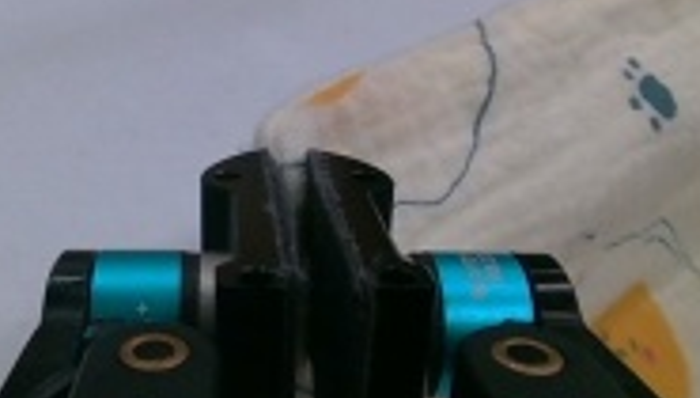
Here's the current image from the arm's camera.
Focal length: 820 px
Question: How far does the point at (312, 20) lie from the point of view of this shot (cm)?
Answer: Approximately 29.3 centimetres

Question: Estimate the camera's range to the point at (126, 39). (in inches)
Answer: Approximately 10.1 inches

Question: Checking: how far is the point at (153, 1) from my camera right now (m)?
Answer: Approximately 0.274 metres

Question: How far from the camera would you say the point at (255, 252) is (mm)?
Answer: Approximately 80 millimetres

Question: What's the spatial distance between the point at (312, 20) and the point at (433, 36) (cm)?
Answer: Approximately 4.6 centimetres

